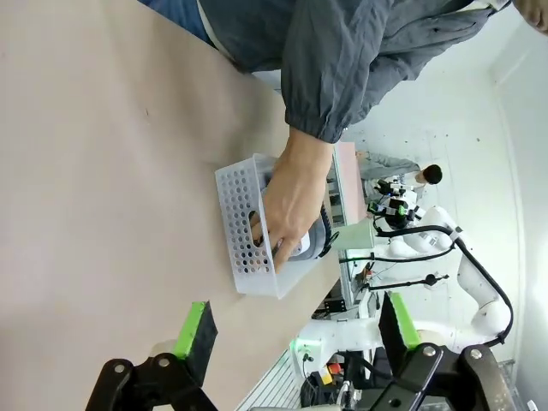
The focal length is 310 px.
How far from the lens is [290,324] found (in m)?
0.66

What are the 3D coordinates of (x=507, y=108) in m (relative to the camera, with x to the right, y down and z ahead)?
(2.631, -1.149, 2.661)

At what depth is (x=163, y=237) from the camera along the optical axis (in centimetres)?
35.0

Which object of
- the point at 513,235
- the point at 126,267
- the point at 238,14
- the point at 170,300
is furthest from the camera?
the point at 513,235

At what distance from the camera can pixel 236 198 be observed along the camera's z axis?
455 millimetres

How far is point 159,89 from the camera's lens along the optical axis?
368 mm

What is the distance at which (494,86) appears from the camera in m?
2.79

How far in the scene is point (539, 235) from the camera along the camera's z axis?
240.4 centimetres

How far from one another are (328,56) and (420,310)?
145.51 inches

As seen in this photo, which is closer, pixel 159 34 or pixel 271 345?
pixel 159 34

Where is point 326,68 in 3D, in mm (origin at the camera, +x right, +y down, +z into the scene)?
(66, -176, 356)

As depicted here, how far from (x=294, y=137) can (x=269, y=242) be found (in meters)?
0.15

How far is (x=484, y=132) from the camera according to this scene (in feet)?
9.61

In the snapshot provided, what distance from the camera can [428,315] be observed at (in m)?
3.28

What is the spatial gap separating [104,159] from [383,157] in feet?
11.53

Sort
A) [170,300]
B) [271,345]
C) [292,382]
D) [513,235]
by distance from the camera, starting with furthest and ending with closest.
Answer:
[513,235]
[292,382]
[271,345]
[170,300]

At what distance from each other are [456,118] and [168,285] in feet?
12.12

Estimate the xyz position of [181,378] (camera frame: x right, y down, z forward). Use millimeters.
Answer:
(-30, 55, 87)

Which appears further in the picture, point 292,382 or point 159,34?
point 292,382

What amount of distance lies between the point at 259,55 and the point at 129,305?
1.654 feet

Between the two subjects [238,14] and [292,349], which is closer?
[238,14]

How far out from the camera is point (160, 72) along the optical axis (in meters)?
0.37

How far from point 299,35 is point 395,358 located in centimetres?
38.1
